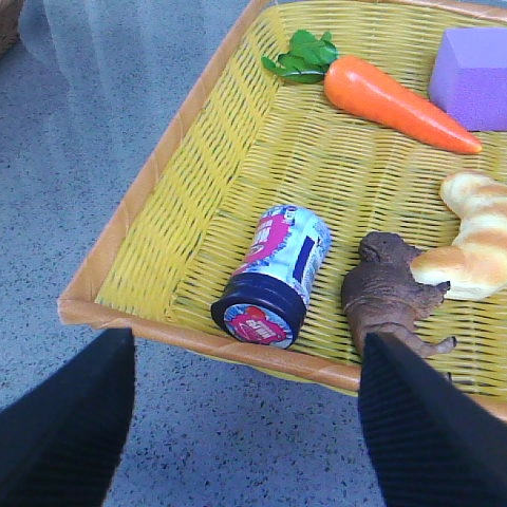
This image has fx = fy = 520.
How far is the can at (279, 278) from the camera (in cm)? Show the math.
True span ~ 4.1 cm
Edge pixels: (245, 258), (309, 295)
Span in pixels = sqrt((309 - 245)**2 + (295 - 258)**2) = 74 px
Distance = focal length * true span / span in pixels = 520 * 4.1 / 74 = 28.8 cm
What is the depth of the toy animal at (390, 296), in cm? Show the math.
True span ~ 6.2 cm
Edge pixels: (342, 304), (447, 287)
Span in pixels = sqrt((447 - 342)**2 + (304 - 287)**2) = 106 px
Distance = focal length * true span / span in pixels = 520 * 6.2 / 106 = 30.4 cm
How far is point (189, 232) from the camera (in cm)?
34.1
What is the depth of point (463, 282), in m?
0.311
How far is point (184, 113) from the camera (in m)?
0.344
